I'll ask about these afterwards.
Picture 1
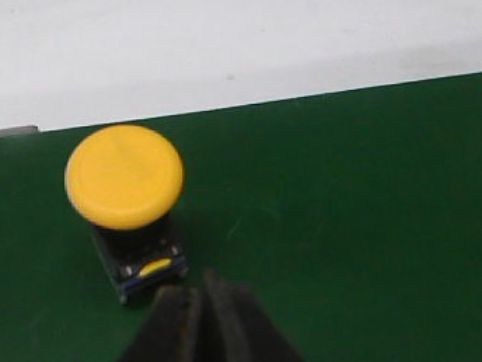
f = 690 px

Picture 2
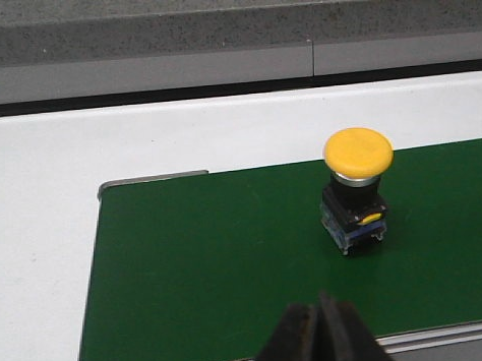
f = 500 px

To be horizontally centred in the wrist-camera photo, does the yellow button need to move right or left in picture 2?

Left

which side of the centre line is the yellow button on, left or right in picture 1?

Left

